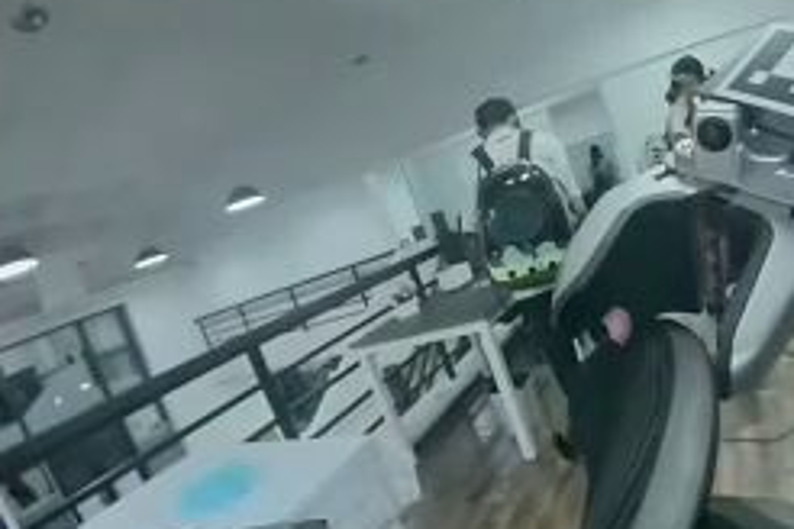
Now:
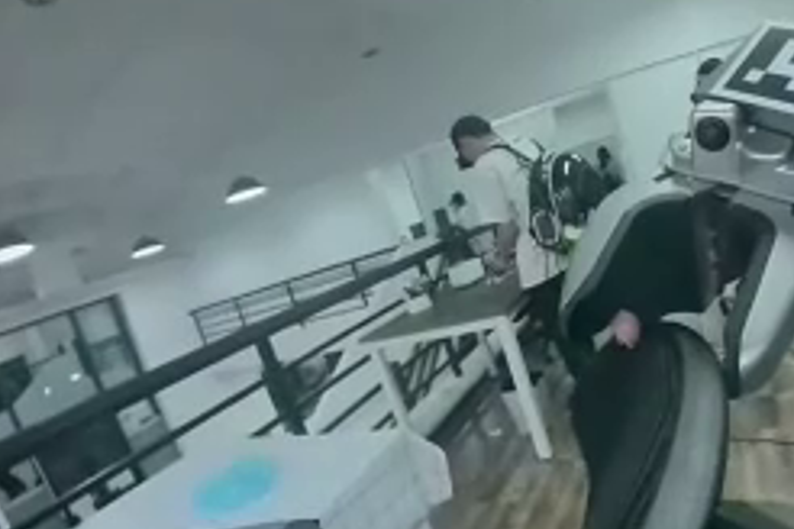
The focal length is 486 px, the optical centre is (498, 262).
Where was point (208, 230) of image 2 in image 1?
[210, 238]
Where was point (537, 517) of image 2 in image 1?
[519, 516]
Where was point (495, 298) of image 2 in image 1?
[483, 302]
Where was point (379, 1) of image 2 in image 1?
[367, 9]
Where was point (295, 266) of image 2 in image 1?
[296, 271]
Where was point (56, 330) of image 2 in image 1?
[64, 341]
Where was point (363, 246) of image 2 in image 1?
[363, 250]
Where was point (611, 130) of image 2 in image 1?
[605, 128]
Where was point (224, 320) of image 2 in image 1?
[228, 327]
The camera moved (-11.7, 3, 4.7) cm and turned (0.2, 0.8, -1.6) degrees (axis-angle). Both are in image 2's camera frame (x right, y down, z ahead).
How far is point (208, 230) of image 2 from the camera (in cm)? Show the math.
Match in image 1: (210, 238)
Lens distortion: too large to triangulate
Estimated depth ≈ 571.8 cm
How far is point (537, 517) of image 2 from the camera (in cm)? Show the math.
Match in image 1: (519, 516)
Lens distortion: too large to triangulate
Estimated depth ≈ 172.8 cm
